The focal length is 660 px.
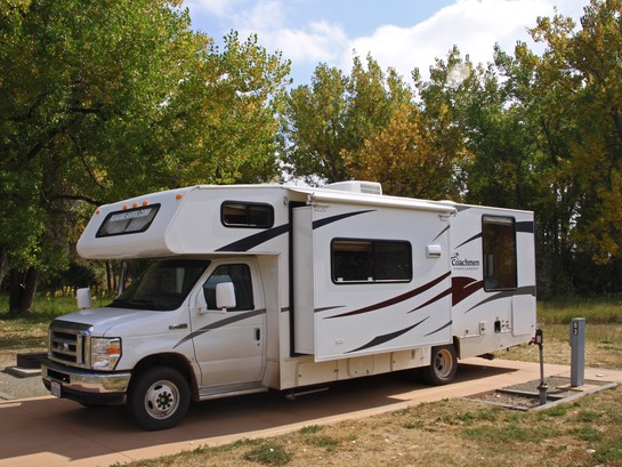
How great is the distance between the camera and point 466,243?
1108cm

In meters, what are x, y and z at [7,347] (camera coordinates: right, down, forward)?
(-6.97, 2.62, 14.98)

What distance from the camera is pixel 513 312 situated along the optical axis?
1177 centimetres

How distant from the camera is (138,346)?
24.7 ft

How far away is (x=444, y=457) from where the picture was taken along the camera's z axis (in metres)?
6.34

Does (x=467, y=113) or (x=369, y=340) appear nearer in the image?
(x=369, y=340)

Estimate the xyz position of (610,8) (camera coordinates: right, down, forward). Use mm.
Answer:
(13342, -10031, 29633)

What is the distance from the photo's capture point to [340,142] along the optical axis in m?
36.6

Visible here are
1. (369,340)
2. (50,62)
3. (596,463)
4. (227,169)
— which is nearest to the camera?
(596,463)

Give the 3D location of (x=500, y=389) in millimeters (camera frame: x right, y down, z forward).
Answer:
(2862, 2363, 9929)

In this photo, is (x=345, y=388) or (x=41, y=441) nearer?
(x=41, y=441)

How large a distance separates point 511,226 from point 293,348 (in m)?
5.34

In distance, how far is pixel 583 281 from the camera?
35698mm

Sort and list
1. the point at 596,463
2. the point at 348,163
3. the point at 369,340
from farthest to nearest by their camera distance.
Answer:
the point at 348,163
the point at 369,340
the point at 596,463

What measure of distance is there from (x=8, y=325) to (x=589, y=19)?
2736 centimetres

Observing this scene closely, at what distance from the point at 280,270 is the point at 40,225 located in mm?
9861

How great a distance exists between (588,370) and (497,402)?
3360 millimetres

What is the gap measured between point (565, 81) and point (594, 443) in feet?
91.4

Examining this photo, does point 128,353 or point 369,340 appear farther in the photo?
point 369,340

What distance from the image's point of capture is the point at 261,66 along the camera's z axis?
736 inches

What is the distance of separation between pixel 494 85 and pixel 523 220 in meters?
26.5

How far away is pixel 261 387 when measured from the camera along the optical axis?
8667mm

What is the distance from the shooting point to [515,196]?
36.0 metres
